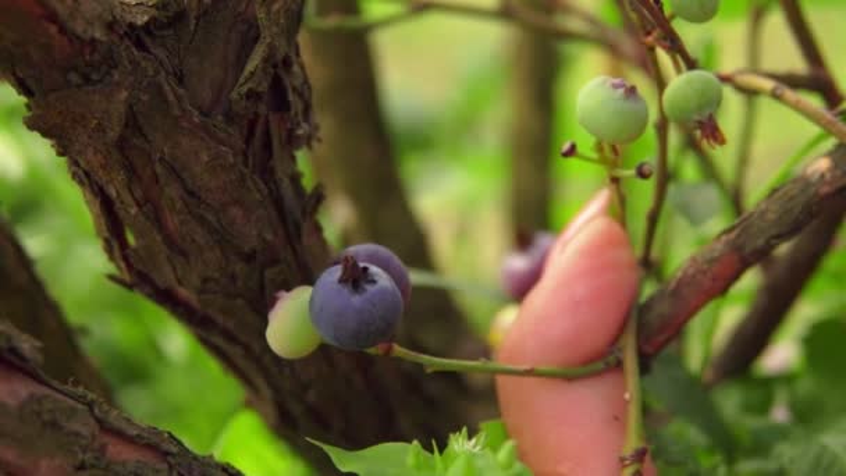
Determine the physical width of the ripe blueberry @ <355, 305>.
-> 1.4 cm.
What's the overall length of the blueberry cluster @ <342, 305>?
-> 2.3 cm.
